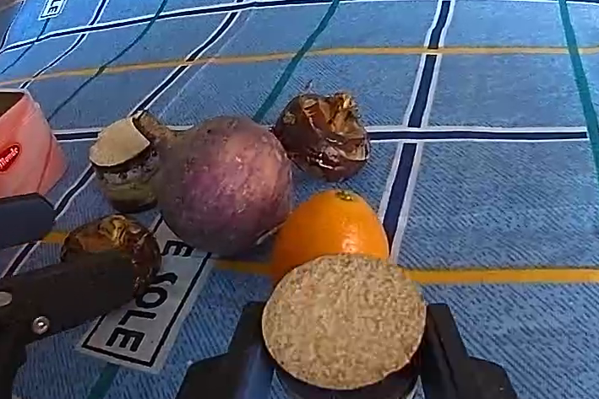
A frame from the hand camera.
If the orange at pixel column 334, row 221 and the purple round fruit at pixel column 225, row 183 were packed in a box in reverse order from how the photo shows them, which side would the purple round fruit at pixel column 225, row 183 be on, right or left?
right

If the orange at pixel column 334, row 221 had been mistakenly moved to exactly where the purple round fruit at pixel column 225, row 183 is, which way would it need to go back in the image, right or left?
right

